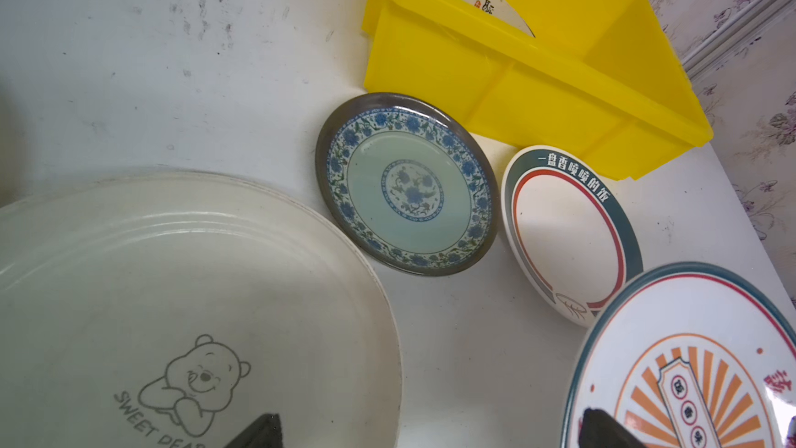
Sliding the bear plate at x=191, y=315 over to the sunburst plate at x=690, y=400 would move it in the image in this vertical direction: down.
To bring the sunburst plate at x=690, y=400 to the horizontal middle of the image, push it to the left.
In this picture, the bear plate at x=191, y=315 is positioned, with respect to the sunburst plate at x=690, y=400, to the left.
